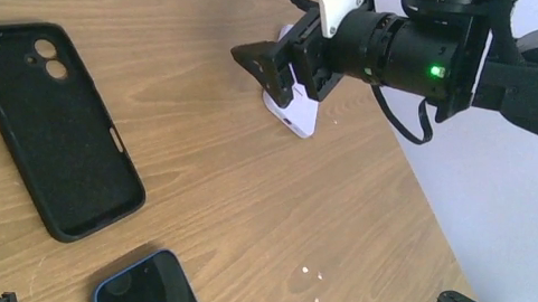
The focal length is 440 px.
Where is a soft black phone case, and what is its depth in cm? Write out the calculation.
Location: (55, 123)
Opposite edges: (6, 24), (104, 226)
Size in pixels = sqrt((104 - 6)^2 + (226 - 24)^2) = 225 px
True size: about 15.2 cm
Depth = focal length * true size / size in pixels = 440 * 15.2 / 225 = 29.7 cm
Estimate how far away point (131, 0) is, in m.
0.40
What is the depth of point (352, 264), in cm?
48.2
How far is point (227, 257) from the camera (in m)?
0.36
